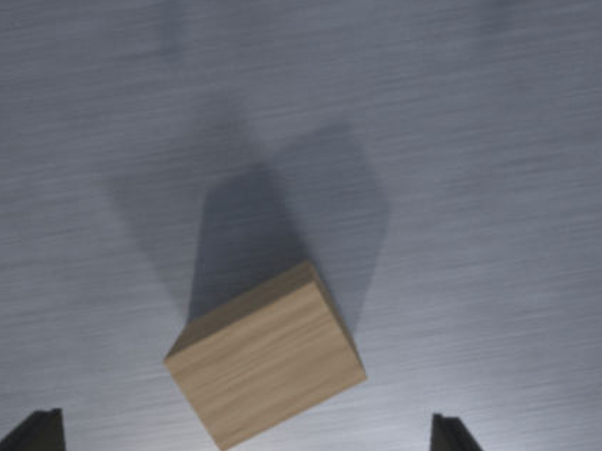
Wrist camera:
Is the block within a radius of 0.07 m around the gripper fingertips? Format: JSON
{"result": true}
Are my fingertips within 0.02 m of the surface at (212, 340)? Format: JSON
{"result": false}
